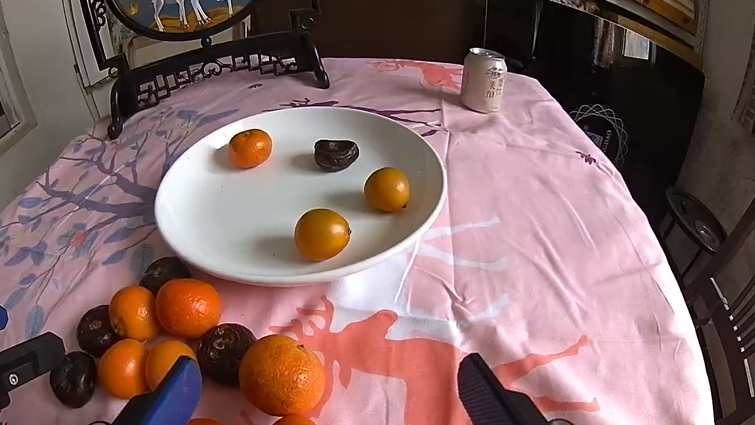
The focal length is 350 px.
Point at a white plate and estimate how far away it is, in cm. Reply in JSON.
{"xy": [228, 220], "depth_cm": 28.9}
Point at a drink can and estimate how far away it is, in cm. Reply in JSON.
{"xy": [484, 66], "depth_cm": 38.7}
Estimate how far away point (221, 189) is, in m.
0.320
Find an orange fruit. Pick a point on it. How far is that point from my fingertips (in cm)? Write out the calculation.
Where the fingertips would meet: pixel (334, 359), depth ≈ 12.9 cm
Orange fruit: pixel (281, 378), depth ≈ 16.1 cm
Forward = object depth - fingertip depth = 16.1 - 12.9 = 3.2 cm
Right of the fingertips ≈ -2.6 cm
Down from the fingertips ≈ 1.9 cm
Total distance = sqrt(forward^2 + right^2 + down^2) = sqrt(3.2^2 + (-2.6)^2 + 1.9^2) = 4.5 cm
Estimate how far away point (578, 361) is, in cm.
18.3
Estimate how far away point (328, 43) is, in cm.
104.7
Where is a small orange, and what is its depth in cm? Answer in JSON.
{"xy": [188, 306], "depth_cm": 19.6}
